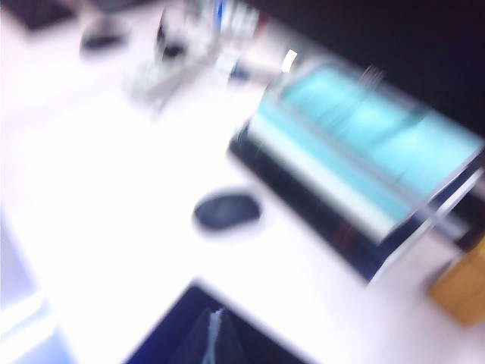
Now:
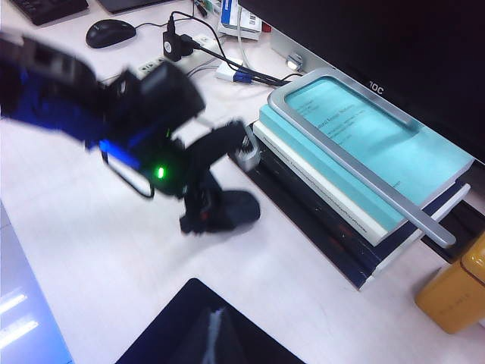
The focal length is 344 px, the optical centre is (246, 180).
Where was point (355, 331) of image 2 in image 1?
[365, 328]
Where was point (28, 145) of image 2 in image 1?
[26, 151]
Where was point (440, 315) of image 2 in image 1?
[454, 308]
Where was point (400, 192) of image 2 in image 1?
[407, 182]
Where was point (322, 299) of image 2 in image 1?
[329, 296]
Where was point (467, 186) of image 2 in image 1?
[480, 170]
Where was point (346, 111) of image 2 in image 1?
[348, 98]
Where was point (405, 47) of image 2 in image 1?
[405, 27]
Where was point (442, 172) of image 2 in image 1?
[451, 158]
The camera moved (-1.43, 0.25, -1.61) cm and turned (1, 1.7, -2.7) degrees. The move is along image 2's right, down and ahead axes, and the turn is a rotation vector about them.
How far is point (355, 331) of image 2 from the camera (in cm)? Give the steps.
In image 1: (365, 328)
Lens distortion: small
With the camera's turn undone = (365, 328) rotated by (-1, -1.7, 2.7) degrees = (347, 339)
Shift in x = 347 - 355 = -8 px, too small to triangulate
Estimated depth: about 42.3 cm
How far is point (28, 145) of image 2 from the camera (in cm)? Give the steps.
In image 1: (26, 151)
Lens distortion: small
With the camera's turn undone = (26, 151) rotated by (-1, -1.7, 2.7) degrees = (13, 146)
Shift in x = 13 - 28 = -15 px
Pixels from centre = 13 - 246 = -233 px
Depth = (focal length * move right - pixels from centre * move ahead) / shift = (344 * (-1.43) - (-233) * (-1.61)) / (-15) = (-491.92 - 375.13) / (-15) = -867.05 / (-15) = 57.8 cm
